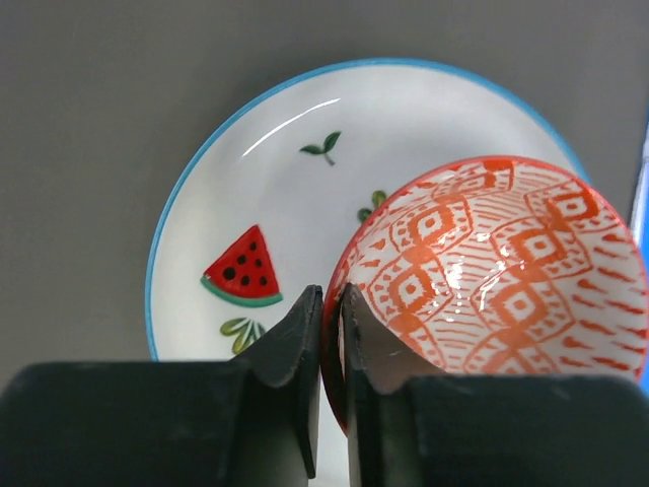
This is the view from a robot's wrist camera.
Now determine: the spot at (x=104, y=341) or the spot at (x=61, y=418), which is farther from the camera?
spot at (x=104, y=341)
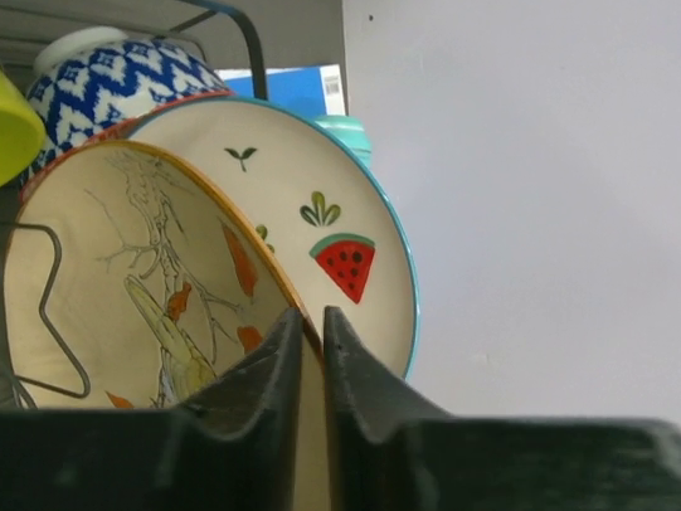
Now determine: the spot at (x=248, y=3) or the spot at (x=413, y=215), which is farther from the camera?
spot at (x=413, y=215)
